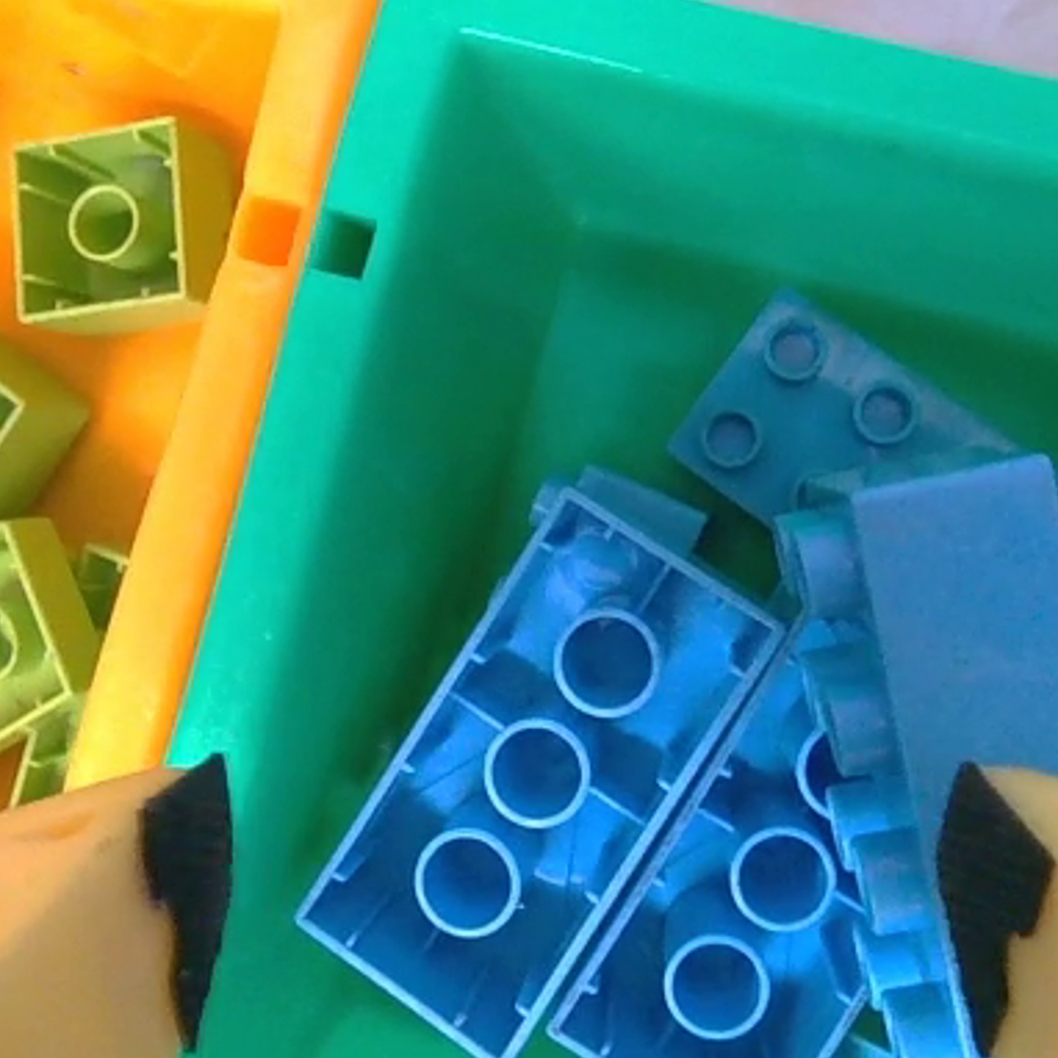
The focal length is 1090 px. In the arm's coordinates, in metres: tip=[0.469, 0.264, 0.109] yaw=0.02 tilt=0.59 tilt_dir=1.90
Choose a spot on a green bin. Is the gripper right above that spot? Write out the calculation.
Green bin: pixel (522, 150)
Where the gripper would land: (649, 730)
Gap right in the picture ≈ -0.016 m
Gap up in the picture ≈ 0.076 m
Picture right, in the arm's axes = (cos(yaw), sin(yaw)) = (cos(0.02), sin(0.02)) = (1.000, 0.020)
Picture up, in the arm's axes = (-sin(yaw), cos(yaw)) = (-0.020, 1.000)
Move = gap right · picture right + gap up · picture up = -0.016 · (1.000, 0.020) + 0.076 · (-0.020, 1.000) = (-0.018, 0.076) m
New position = tip + move = (0.469, 0.264) + (-0.018, 0.076) = (0.451, 0.340) m
Distance to move = √((-0.018)² + 0.076²) = 0.078 m
Lined up (within 0.02 m)? 0.078 ≥ 0.02, so no
